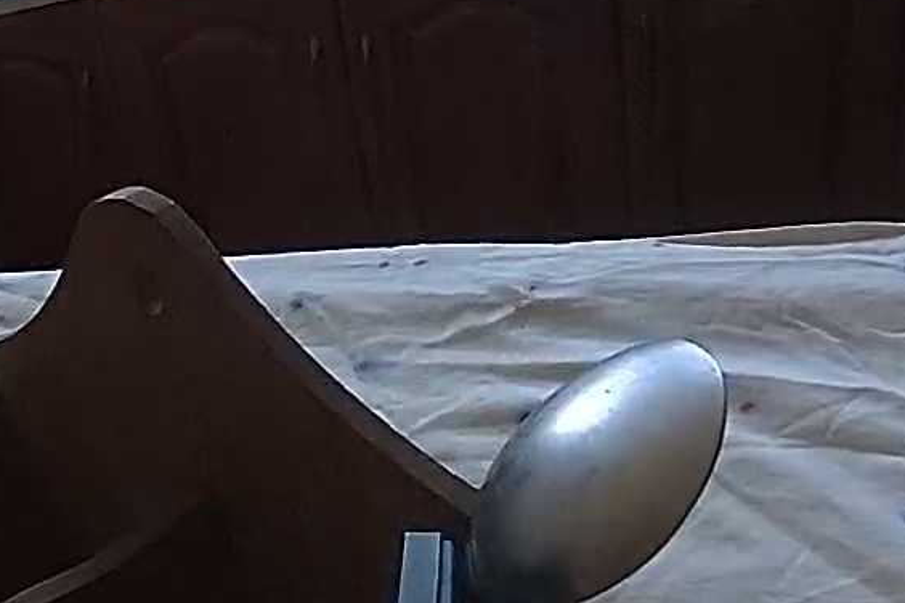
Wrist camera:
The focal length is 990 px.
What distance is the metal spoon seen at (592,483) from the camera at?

107 millimeters

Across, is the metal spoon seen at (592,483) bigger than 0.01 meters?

yes

